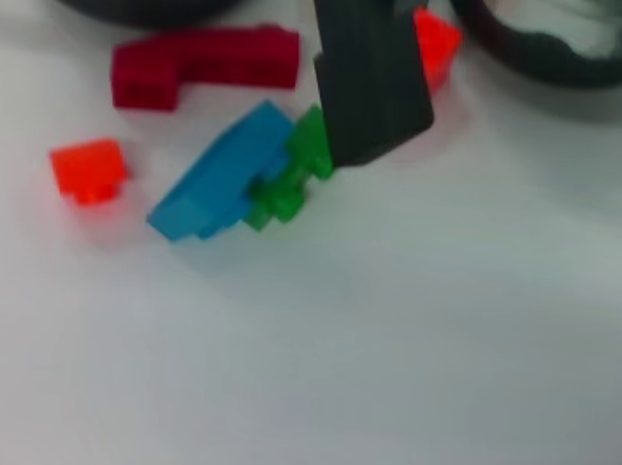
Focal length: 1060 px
**Estimate the physical length of the blue block at pixel (208, 200) from the picture.**
3.9 cm

**Please work out how wide the blue block at pixel (208, 200) is.**
1.5 cm

**will need to grip the small orange block at pixel (92, 172), how wide is it**
1.6 cm

**Depth estimate for the blue block at pixel (208, 200), please.**
23.7 cm

**Estimate depth: the small orange block at pixel (92, 172).**
24.9 cm

